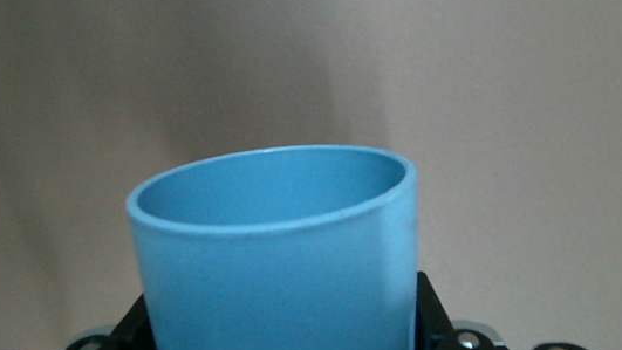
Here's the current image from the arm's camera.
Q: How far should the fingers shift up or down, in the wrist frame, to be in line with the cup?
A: 4.0 cm up
